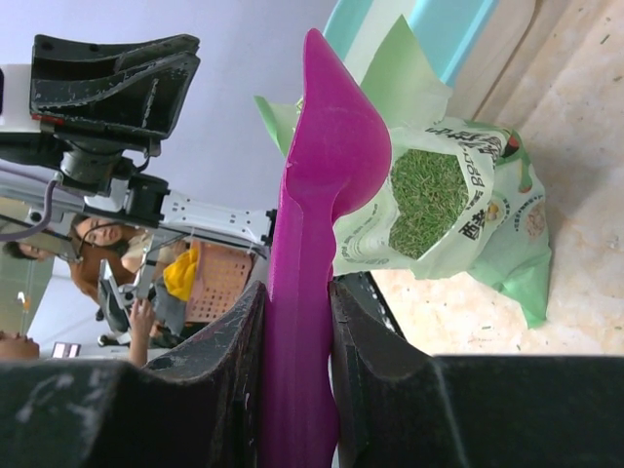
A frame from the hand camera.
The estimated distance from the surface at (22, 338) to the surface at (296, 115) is sixty-three inches.
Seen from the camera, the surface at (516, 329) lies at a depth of sixteen inches.
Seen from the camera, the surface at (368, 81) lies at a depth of twelve inches.
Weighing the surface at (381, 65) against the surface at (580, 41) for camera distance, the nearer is the surface at (381, 65).
